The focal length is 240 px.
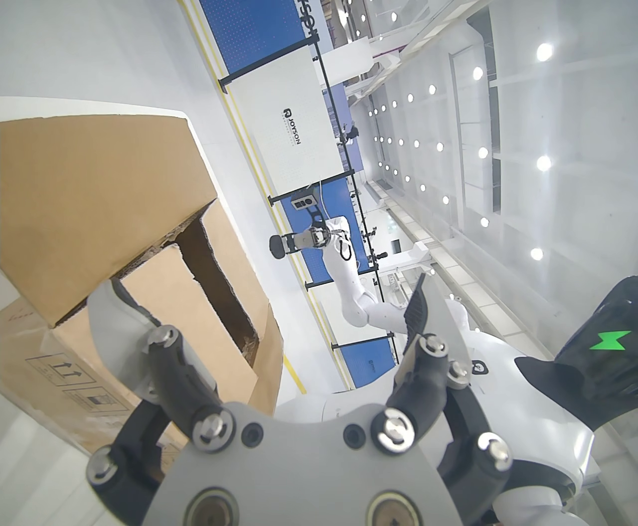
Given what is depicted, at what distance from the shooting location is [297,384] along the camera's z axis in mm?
2697

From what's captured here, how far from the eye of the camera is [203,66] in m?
2.276

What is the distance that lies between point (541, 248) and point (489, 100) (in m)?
2.669

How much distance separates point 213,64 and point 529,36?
419.0cm

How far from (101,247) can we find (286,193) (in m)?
3.092

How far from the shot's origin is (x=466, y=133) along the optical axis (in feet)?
14.852

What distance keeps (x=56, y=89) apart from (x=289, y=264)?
274.2 centimetres

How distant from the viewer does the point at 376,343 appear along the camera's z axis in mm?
3838

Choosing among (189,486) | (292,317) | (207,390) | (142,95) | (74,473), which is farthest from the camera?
(292,317)

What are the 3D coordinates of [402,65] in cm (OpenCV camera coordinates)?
(228.3, -468.2, 528.3)

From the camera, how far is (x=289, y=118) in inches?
104.97

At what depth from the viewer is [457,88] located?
4.339m

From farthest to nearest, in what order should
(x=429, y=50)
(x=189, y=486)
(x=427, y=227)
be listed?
(x=427, y=227)
(x=429, y=50)
(x=189, y=486)

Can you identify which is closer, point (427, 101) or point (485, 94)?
point (485, 94)

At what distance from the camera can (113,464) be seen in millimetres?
62

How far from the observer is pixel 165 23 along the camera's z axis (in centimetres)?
176.8

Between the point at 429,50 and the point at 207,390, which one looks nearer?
the point at 207,390

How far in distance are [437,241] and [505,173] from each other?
100.95 inches

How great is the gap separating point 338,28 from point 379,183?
147.26 inches

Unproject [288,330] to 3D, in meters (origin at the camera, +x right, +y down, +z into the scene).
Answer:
(-0.193, 0.741, 2.801)

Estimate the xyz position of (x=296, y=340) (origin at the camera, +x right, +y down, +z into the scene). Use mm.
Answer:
(-100, 922, 2986)

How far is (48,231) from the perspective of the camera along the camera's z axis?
0.465 ft
